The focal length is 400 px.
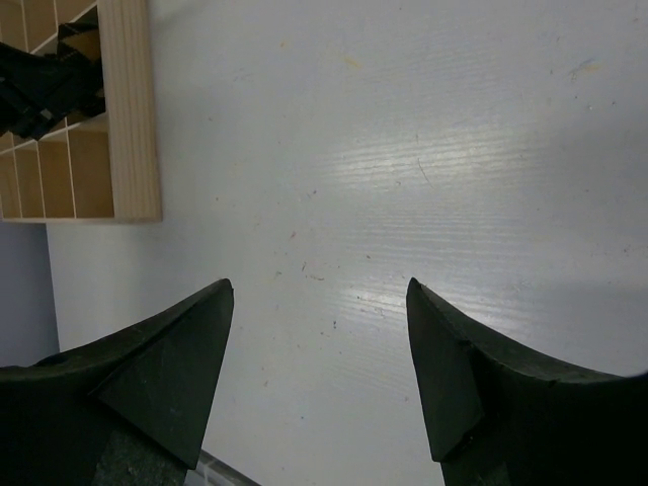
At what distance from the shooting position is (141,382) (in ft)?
0.26

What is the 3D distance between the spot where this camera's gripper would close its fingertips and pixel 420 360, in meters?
0.05

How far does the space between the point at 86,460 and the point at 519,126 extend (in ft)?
0.75

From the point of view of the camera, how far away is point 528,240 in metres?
0.22

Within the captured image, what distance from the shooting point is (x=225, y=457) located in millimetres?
421

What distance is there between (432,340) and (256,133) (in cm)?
27.9

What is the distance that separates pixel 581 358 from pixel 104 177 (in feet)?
1.74

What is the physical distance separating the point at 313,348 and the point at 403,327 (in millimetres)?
89

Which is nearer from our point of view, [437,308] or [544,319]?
[437,308]

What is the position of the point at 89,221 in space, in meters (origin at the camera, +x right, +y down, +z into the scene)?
(-0.280, -0.023, 0.455)

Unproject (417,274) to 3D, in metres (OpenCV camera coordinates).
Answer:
(0.056, 0.022, 0.261)

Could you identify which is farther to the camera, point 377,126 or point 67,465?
point 377,126

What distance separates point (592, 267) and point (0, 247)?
0.85 metres

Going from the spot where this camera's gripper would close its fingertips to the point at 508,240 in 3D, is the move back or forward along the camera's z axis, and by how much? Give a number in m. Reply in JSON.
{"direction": "forward", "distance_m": 0.075}

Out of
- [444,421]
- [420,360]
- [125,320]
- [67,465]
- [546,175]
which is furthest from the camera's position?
[125,320]

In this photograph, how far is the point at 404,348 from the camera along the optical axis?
272 mm

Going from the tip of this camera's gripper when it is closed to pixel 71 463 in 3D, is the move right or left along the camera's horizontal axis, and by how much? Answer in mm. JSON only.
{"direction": "left", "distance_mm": 37}

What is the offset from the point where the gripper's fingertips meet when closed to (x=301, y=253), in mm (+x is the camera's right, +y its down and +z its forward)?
(-20, -8, 174)

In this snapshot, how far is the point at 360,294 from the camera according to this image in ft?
0.95

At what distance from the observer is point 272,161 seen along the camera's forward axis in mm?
333

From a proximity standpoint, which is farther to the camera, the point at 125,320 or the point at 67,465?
the point at 125,320

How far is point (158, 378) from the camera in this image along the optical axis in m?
0.09

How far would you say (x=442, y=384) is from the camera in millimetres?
98

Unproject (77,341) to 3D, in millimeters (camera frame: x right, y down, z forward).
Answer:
(-430, 170, 665)

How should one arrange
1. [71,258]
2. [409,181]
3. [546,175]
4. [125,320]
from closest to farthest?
[546,175]
[409,181]
[125,320]
[71,258]

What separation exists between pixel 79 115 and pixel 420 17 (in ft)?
1.34

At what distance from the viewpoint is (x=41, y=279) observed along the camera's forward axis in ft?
2.37
